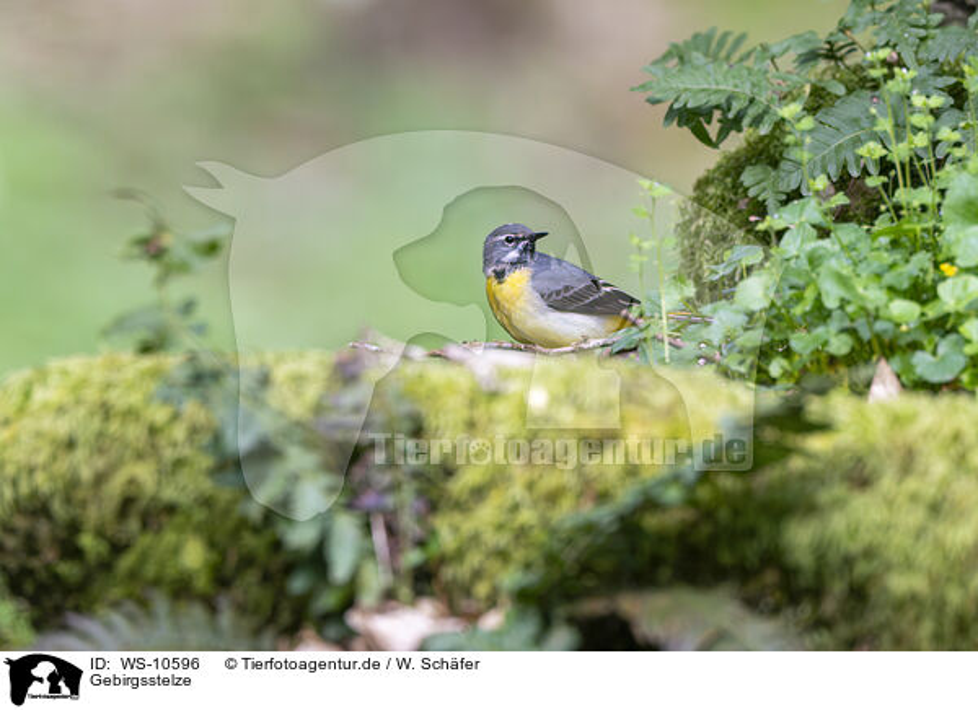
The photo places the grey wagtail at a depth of 96 cm.
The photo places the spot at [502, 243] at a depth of 93 cm.
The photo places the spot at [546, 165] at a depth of 89 cm.
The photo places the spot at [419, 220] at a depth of 88 cm.
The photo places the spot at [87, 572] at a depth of 68 cm.
